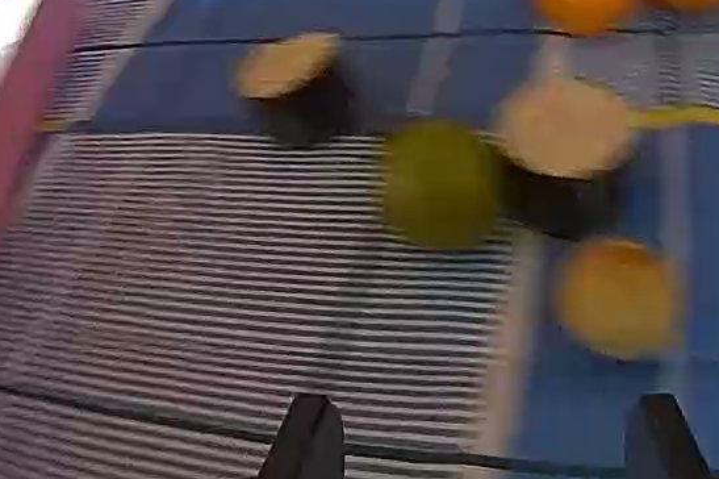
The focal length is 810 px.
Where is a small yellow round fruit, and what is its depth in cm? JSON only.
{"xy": [619, 296], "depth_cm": 17.0}
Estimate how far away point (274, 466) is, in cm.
9.5
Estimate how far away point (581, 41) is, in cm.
26.2
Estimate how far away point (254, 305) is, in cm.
20.4
